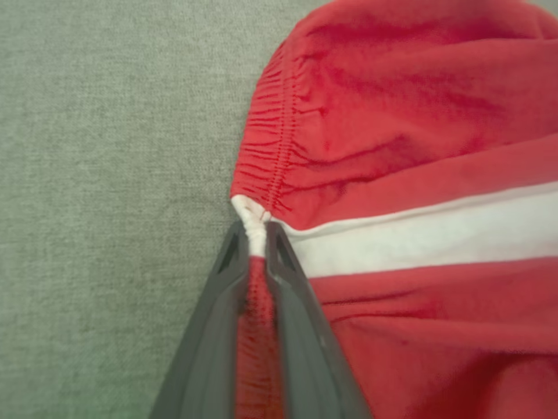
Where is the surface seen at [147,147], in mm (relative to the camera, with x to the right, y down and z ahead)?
(-49, -23, 101)

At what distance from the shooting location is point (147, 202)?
0.093m

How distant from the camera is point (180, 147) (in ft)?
0.340

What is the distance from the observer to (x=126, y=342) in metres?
0.078

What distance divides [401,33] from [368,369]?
0.131 metres

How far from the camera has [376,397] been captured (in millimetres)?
85

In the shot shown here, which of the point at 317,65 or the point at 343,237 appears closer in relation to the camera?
the point at 343,237

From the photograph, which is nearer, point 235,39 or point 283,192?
point 283,192

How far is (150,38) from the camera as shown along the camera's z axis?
122 millimetres

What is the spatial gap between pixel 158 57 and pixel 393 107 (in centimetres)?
10.3

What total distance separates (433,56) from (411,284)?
0.304ft

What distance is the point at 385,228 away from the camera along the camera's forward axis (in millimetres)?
105

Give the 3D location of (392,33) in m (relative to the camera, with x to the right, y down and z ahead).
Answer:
(0.047, -0.073, 0.124)

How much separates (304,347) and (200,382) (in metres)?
0.024

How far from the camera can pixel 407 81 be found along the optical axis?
0.407 ft

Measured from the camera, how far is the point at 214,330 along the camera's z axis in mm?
61

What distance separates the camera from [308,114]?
0.380ft

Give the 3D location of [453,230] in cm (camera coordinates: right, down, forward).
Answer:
(6.3, 0.8, 10.7)

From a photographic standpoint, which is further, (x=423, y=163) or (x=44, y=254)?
(x=423, y=163)

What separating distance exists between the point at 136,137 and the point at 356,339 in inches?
4.14

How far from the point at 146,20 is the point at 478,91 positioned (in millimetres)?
149
